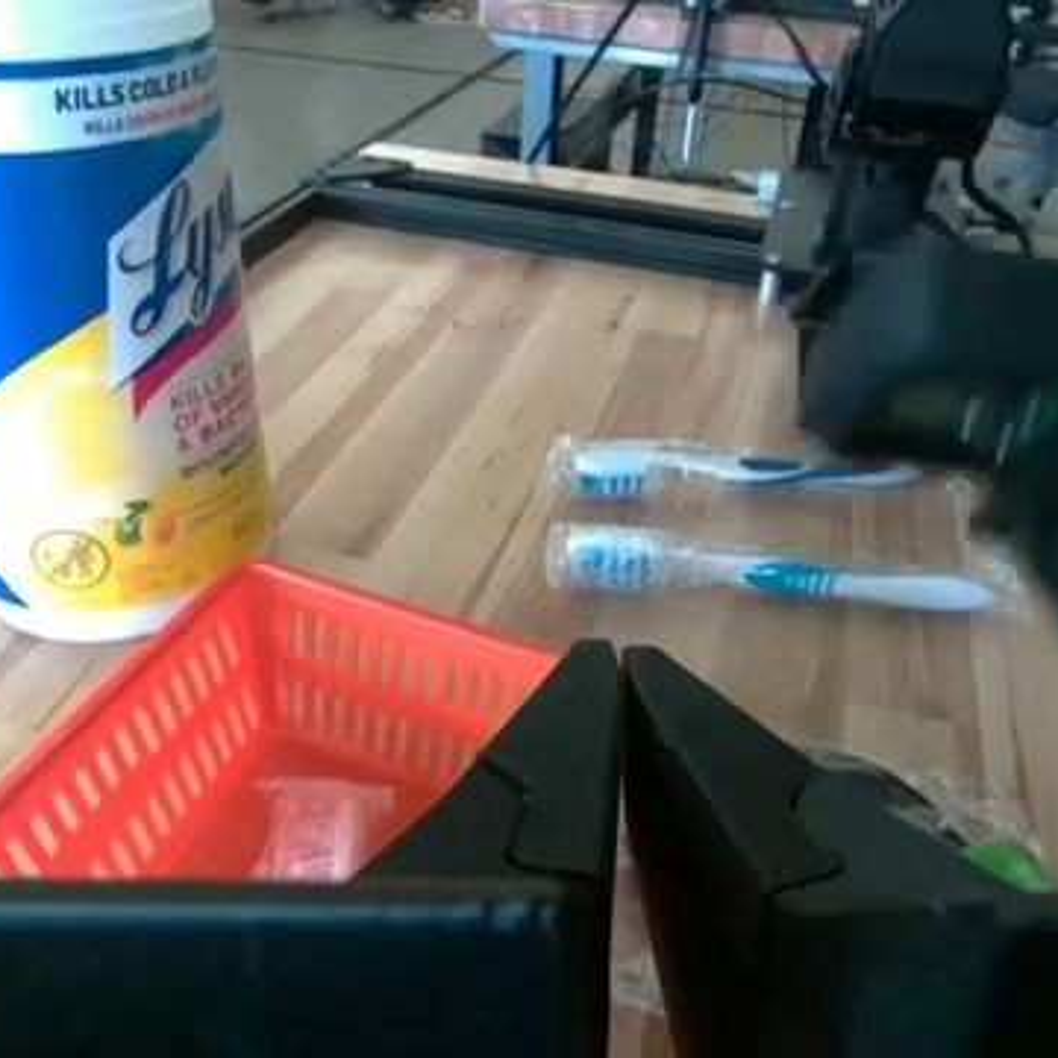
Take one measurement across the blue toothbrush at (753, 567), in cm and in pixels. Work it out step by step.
Real size ~ 16.5 cm
Endpoints: (548, 554), (982, 583)
Size in pixels = sqrt((982 - 548)**2 + (583 - 554)**2) = 435 px
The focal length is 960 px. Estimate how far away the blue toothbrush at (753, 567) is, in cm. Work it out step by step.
Distance = focal length * real size / size in pixels = 960 * 16.5 / 435 = 36.4 cm
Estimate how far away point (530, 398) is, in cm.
47.0
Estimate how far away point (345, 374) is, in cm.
48.0
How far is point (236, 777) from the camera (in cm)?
27.5
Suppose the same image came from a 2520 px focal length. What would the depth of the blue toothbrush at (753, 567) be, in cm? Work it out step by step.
Distance = focal length * real size / size in pixels = 2520 * 16.5 / 435 = 95.6 cm
